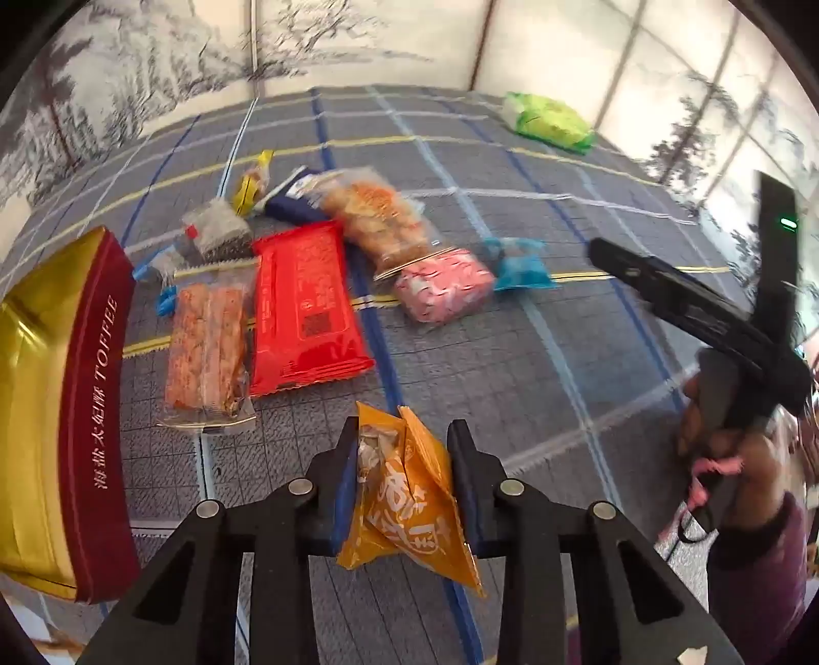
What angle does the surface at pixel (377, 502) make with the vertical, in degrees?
42 degrees
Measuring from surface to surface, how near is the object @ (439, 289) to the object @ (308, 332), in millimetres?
25 mm
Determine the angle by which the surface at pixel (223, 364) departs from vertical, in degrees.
79 degrees
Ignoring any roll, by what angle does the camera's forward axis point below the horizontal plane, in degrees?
57 degrees
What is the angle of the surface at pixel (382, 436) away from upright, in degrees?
67 degrees
